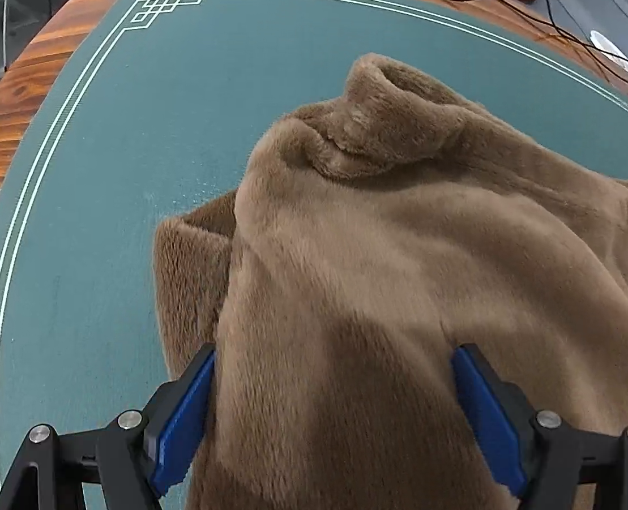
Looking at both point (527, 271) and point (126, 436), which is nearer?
point (126, 436)

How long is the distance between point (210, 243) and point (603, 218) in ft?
0.767

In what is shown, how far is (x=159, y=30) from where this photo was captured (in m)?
0.224

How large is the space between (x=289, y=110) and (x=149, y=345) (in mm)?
158

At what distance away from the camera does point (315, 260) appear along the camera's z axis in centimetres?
11.9

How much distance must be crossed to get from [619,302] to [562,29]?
0.476 meters

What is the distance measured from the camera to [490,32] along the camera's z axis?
11.08 inches

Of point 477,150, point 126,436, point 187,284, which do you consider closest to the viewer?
point 126,436

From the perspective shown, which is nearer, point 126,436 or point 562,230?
point 126,436

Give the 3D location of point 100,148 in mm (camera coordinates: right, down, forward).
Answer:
(-135, -66, 182)

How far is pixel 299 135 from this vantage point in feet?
0.472

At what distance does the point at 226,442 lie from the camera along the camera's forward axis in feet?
0.298

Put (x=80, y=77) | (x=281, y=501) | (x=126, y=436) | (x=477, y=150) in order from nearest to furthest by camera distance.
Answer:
(x=126, y=436) < (x=281, y=501) < (x=477, y=150) < (x=80, y=77)

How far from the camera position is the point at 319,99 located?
212mm

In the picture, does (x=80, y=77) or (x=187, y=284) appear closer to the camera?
(x=187, y=284)

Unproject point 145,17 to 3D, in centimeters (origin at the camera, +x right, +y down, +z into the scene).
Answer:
(-15.3, -20.8, 22.9)

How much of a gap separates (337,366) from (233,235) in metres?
0.066

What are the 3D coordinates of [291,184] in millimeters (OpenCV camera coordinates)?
(-9, -28, 140)

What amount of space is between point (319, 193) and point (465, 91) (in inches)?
7.19

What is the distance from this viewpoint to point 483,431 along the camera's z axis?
7.8 cm

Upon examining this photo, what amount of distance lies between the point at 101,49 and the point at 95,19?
6.9 cm

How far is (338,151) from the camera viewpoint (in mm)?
146

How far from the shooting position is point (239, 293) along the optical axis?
11.7 centimetres
